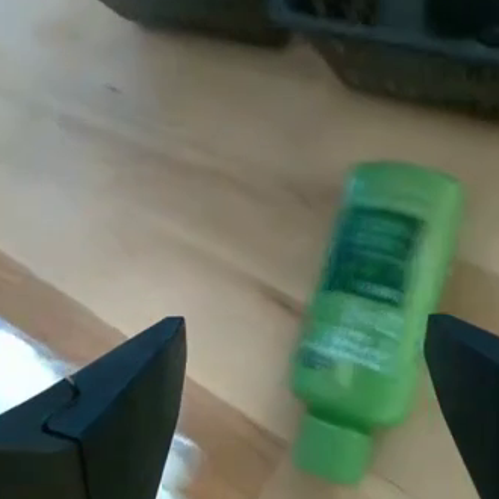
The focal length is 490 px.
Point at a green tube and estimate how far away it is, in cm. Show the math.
Position in the image: (368, 312)
Endpoints: (326, 478), (410, 163)
Size in the image = sqrt((410 - 326)**2 + (478 - 163)**2) = 326 px
Actual size ~ 9.9 cm
Depth = focal length * actual size / size in the image = 490 * 9.9 / 326 = 14.9 cm
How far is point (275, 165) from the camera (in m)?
0.195
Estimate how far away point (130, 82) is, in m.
0.229
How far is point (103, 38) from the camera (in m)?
0.242
